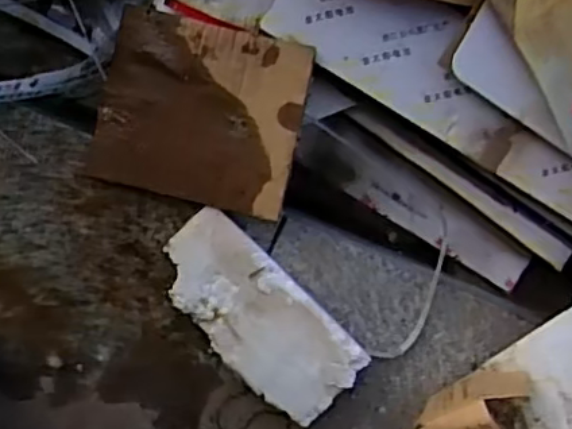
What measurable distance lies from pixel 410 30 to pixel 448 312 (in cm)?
23.1

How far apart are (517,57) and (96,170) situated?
31.4cm

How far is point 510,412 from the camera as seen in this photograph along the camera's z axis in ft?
2.093

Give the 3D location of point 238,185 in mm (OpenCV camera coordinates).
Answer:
(-36, -21, 568)

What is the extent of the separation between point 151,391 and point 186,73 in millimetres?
254

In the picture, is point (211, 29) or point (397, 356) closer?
point (211, 29)

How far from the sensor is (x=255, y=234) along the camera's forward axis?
60.3 centimetres

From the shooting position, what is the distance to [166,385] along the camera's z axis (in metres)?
0.618

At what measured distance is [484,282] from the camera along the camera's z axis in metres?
0.745

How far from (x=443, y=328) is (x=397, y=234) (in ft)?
0.376

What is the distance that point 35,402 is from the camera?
1.949 feet

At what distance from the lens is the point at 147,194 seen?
0.585 m

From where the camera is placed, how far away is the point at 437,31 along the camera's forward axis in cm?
56.7

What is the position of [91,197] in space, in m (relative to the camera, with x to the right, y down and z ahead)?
(-0.149, -0.013, 0.578)

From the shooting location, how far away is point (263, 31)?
56.3 cm

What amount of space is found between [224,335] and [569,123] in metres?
0.295

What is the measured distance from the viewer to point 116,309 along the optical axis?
0.598 metres

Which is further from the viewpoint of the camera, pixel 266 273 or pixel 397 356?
pixel 397 356

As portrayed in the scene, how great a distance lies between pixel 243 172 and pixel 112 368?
0.622 feet

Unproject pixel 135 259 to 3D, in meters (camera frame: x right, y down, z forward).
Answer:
(-0.117, 0.035, 0.594)
